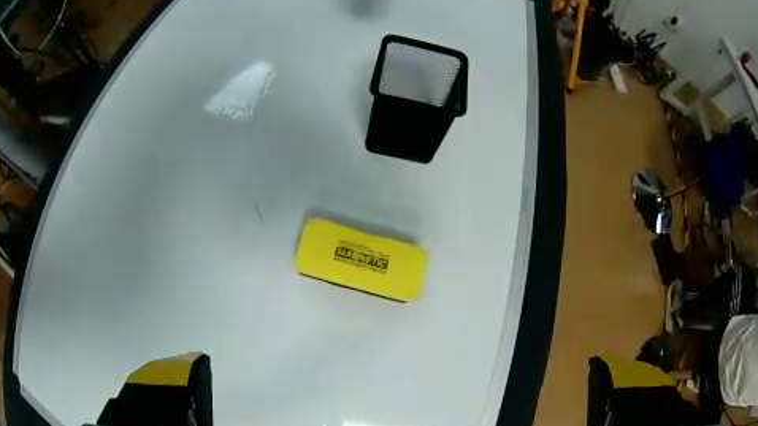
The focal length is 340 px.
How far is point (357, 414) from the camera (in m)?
0.261
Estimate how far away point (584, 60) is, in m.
1.524
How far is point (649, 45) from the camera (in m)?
1.836
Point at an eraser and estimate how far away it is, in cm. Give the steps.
Location: (359, 258)
Edge pixels: (299, 242), (423, 278)
Span in the image = √((423 − 299)² + (278 − 242)²) = 129 px
True span ≈ 11.0 cm
Distance from the camera = focal length × true span ÷ span in the image = 340 × 11.0 ÷ 129 = 29.0 cm
